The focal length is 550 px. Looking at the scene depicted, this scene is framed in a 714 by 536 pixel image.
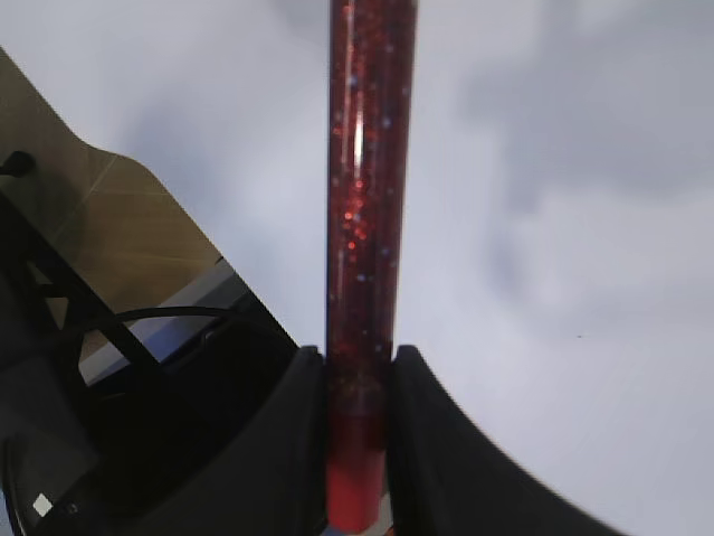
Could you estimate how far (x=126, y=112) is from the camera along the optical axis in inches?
13.19

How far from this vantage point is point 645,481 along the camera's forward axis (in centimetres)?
26.3

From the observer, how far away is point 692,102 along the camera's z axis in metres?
0.227

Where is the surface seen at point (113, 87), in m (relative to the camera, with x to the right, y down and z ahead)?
(-0.149, -0.110, 0.335)

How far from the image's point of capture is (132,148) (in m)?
0.339

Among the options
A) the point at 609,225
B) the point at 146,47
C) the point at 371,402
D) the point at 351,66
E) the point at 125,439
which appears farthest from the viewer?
the point at 125,439

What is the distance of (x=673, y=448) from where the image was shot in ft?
0.839

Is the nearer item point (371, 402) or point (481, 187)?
point (371, 402)

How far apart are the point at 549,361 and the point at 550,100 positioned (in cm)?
12.4

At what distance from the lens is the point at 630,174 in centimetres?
24.1

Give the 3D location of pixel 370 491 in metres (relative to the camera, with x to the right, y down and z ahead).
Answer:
(0.003, 0.046, 0.116)

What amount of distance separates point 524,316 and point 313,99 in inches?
6.13

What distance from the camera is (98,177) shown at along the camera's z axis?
4.098ft

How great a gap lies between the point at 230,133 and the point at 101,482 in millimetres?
246

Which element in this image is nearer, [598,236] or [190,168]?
[598,236]

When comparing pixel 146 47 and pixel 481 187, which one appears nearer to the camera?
pixel 481 187

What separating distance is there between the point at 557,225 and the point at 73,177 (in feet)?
4.210

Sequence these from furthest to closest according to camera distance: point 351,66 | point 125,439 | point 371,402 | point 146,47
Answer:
point 125,439 > point 146,47 > point 371,402 > point 351,66

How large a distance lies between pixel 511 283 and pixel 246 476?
21.6cm

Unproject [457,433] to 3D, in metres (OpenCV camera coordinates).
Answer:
(0.015, 0.025, 0.084)

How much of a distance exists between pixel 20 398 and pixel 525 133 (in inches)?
16.75

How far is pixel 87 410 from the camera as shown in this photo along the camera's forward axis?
46.3 centimetres

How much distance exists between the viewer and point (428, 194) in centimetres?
27.6
